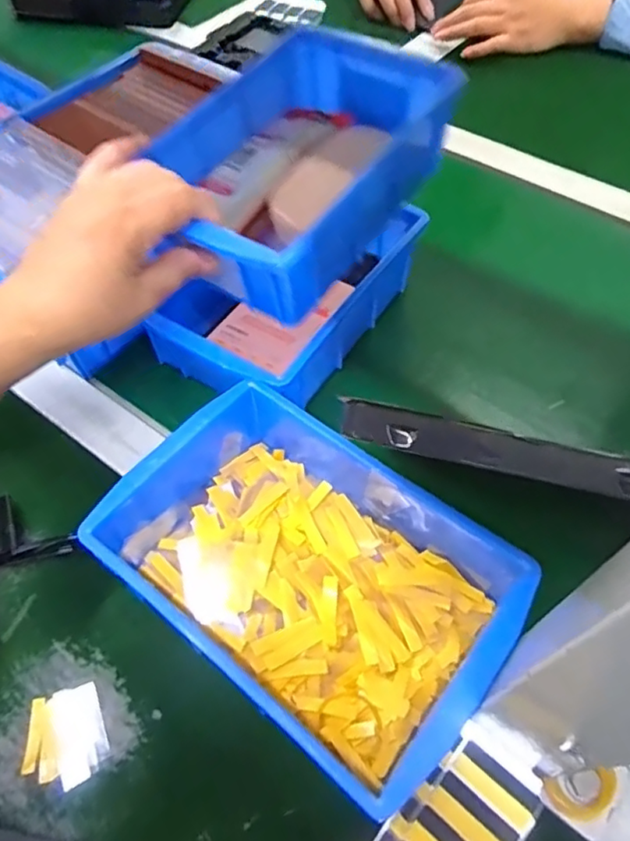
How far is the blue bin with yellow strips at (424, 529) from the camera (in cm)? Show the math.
Opposite edges: (171, 433), (471, 716)
Physical size: about 22.0 cm
Apparent size = sqrt((471 - 171)^2 + (716 - 433)^2) = 412 px
Focal length: about 600 px
Distance = focal length * physical size / apparent size = 600 * 22.0 / 412 = 32.0 cm
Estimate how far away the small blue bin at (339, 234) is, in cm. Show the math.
Opposite edges: (445, 64), (236, 297)
Physical size: about 19.7 cm
Apparent size = sqrt((445 - 236)^2 + (297 - 64)^2) = 313 px
Distance = focal length * physical size / apparent size = 600 * 19.7 / 313 = 37.8 cm
